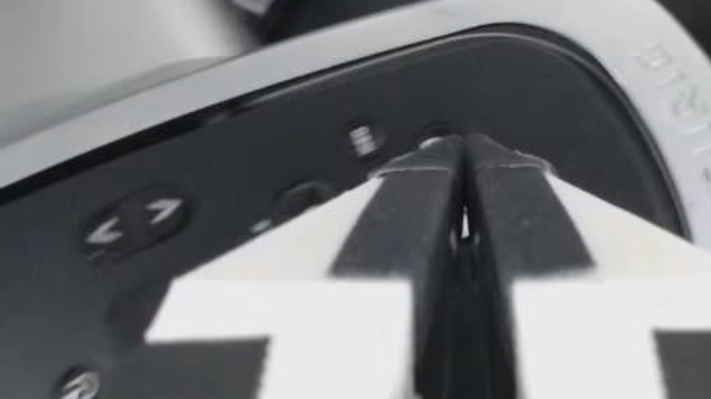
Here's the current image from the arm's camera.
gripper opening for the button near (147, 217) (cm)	1.0
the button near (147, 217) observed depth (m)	0.171
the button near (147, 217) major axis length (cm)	2.1
